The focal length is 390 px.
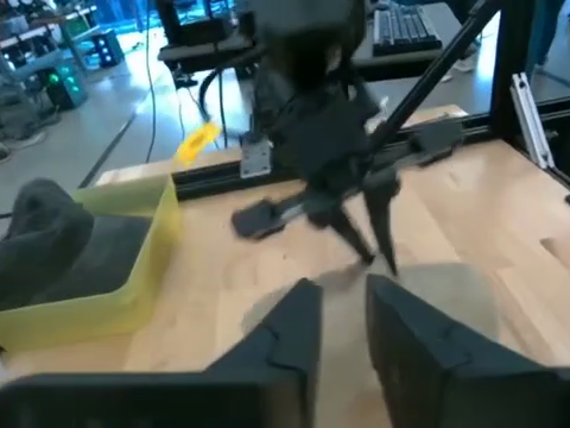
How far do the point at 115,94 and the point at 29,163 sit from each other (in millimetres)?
1664

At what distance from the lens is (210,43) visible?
3.345ft

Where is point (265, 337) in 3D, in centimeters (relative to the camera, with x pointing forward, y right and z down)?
(6.9, -0.3, 2.2)

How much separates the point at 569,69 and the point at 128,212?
3.657 m

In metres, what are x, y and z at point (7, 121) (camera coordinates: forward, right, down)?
(3.929, -2.747, -0.912)

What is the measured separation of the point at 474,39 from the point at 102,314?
23.95 inches

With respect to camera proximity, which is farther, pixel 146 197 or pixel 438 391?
pixel 146 197

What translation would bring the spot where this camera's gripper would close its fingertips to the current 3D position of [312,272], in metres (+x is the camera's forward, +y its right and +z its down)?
(0.352, 0.018, 0.051)

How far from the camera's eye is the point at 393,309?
3.12 inches

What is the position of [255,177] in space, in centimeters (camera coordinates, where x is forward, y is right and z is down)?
(64.9, -4.8, -6.0)

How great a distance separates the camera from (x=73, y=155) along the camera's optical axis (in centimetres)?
330.6

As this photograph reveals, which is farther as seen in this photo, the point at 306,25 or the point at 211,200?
the point at 211,200

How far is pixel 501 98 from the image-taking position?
600mm

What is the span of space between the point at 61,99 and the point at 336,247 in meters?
4.985

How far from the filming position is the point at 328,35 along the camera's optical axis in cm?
23.4

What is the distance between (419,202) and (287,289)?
229mm

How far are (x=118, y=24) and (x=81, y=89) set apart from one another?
3.242 feet

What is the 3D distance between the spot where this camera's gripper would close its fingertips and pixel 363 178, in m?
0.192

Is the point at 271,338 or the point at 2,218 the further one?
the point at 2,218

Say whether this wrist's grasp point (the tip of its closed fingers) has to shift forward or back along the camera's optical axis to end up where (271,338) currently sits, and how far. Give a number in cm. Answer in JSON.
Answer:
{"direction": "back", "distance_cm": 4.0}

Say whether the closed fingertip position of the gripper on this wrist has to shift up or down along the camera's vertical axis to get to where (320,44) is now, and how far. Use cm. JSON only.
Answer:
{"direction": "up", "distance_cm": 12.6}

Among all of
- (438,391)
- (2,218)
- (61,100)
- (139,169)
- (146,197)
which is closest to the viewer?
(438,391)

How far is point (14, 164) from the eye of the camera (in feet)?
11.014

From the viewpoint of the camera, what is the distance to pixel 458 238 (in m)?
0.461

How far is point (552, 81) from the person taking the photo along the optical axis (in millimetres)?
2856

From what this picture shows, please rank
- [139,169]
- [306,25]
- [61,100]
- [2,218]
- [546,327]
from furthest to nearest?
[61,100]
[2,218]
[139,169]
[546,327]
[306,25]

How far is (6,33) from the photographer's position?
13.452 feet
